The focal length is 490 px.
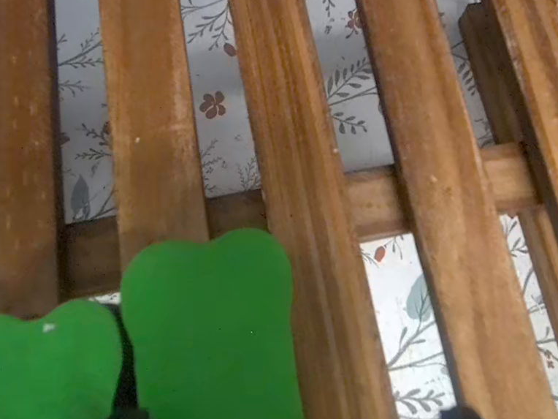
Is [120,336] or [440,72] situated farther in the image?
[440,72]

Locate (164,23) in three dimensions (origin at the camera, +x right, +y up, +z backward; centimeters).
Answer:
(-3.4, 5.3, -14.4)

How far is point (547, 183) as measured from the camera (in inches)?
5.31

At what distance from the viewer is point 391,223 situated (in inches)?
5.65

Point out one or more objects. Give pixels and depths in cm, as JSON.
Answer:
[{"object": "green eraser", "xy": [223, 385], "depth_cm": 10.8}]

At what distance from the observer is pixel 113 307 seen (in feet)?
0.372

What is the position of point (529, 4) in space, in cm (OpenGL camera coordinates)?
(7.6, 5.8, -14.2)

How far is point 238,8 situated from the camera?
0.477 ft

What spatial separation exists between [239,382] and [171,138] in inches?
2.56

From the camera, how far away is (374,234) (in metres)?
0.144

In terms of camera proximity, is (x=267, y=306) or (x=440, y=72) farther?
(x=440, y=72)

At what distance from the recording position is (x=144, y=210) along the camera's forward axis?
135 mm

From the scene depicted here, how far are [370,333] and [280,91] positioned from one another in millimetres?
67

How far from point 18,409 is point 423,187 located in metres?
0.107

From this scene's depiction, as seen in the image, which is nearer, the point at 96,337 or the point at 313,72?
the point at 96,337

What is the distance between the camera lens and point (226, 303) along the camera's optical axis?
4.40 inches

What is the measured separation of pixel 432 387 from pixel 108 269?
0.198 meters

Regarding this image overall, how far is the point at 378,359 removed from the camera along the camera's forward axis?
0.426 ft
